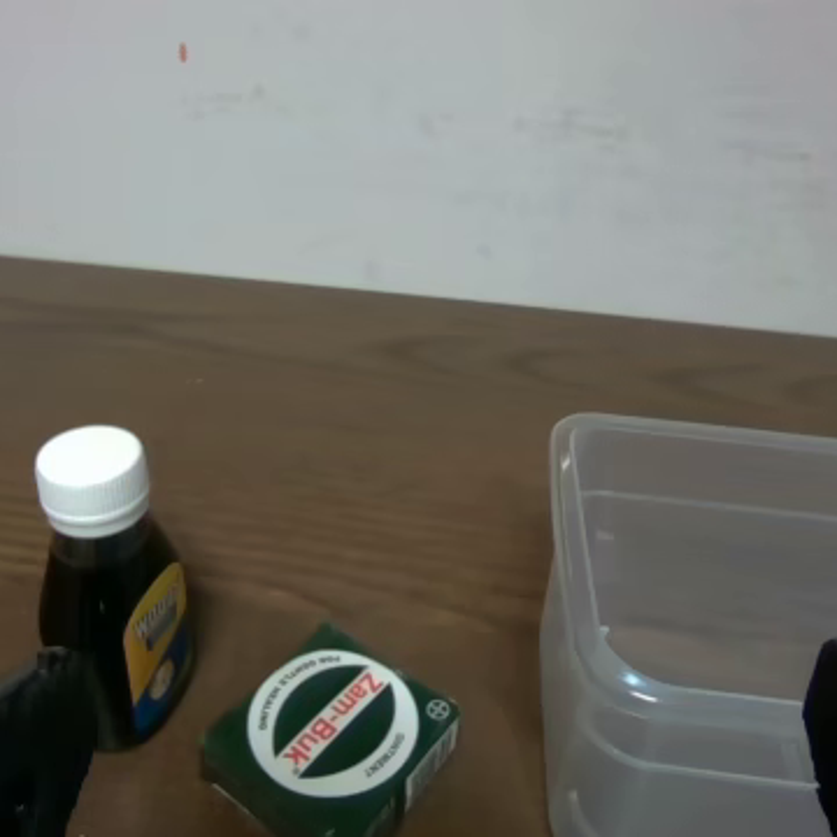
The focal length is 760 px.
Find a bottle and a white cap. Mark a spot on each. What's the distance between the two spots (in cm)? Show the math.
Bottle: at (115, 614), depth ≈ 23.1 cm
White cap: at (89, 461), depth ≈ 22.0 cm
Gap across the image ≈ 4.8 cm
Depth gap = 23.1 - 22.0 = 1.1 cm
Straight-line distance = sqrt(gap across the image^2 + depth gap^2) = sqrt(4.8^2 + 1.1^2) = 4.9 cm
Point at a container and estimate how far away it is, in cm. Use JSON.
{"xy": [756, 545], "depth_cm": 33.6}
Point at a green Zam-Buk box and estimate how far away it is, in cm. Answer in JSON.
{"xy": [326, 754], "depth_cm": 23.9}
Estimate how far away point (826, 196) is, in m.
0.559
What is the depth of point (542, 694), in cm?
29.0
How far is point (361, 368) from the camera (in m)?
0.513
